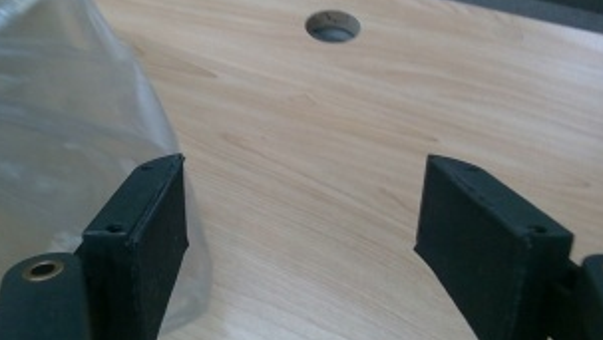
The point at (207, 122) is at a depth of 314 millimetres.
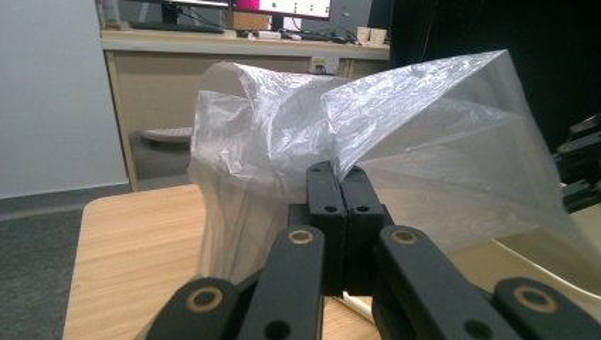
The point at (169, 16) is at a depth of 1617 millimetres.
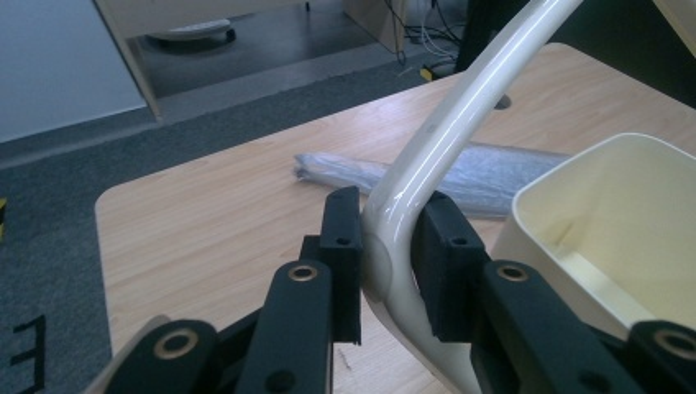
The cream square bin @ (608, 222) is at a depth of 324 millimetres.
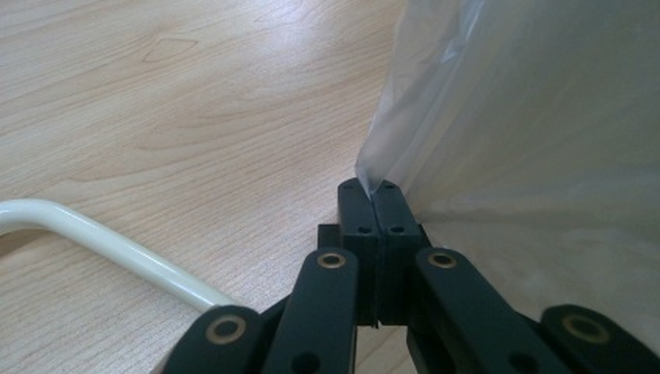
The point at (374, 278) is at a depth of 82 millimetres.
